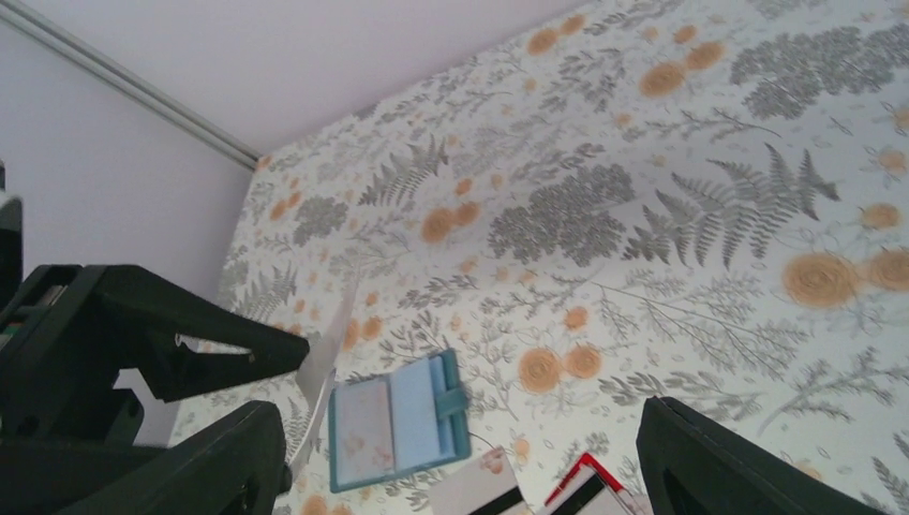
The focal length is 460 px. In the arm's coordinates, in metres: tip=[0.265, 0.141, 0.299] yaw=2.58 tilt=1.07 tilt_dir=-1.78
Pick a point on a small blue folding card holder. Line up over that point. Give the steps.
Small blue folding card holder: pixel (399, 435)
Going straight down, the gripper lands at: (705, 495)
Error right in the picture ~ -0.254 m
Error up in the picture ~ 0.059 m
Picture right, in the arm's axes = (cos(yaw), sin(yaw)) = (cos(2.58), sin(2.58)) = (-0.846, 0.533)
Picture up, in the arm's axes = (-sin(yaw), cos(yaw)) = (-0.533, -0.846)
Move = error right * picture right + error up * picture up = -0.254 * (-0.846, 0.533) + 0.059 * (-0.533, -0.846) = (0.183, -0.185) m
New position = tip + move = (0.265, 0.141) + (0.183, -0.185) = (0.448, -0.044) m
Distance to move = sqrt(0.183**2 + (-0.185)**2) = 0.260 m
Lined up before the move (within 0.02 m)? 0.260 >= 0.02, so no
